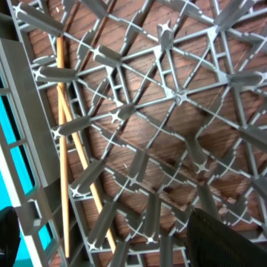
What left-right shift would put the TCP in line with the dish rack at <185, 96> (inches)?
3.4 in to the right, more or less.

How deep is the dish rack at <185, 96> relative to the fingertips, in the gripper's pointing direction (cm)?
The dish rack at <185, 96>: 17.2 cm.

